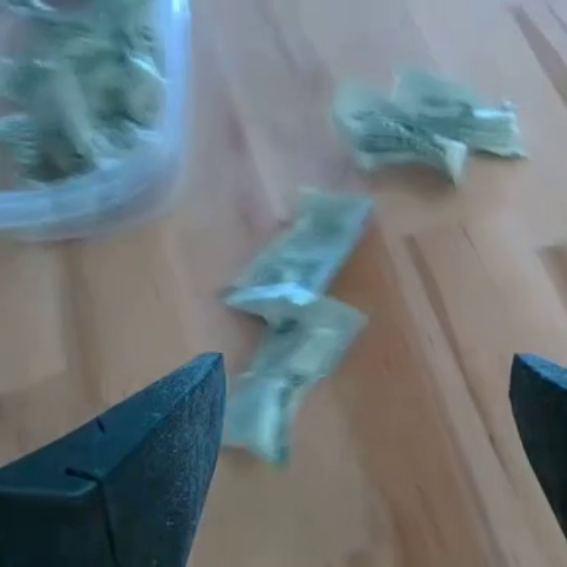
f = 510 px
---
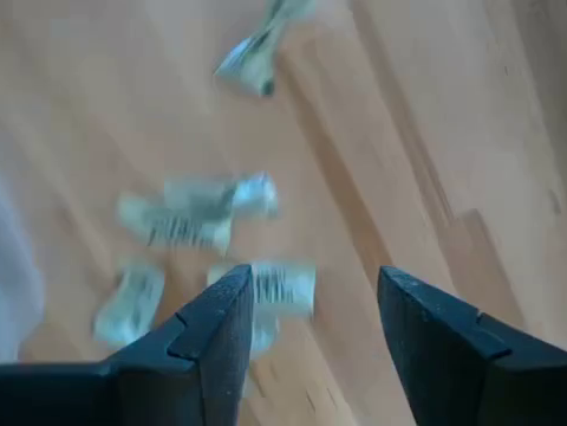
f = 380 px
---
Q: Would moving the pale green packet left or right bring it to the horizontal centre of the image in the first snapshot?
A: left
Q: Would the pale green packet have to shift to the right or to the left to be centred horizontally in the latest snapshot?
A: right
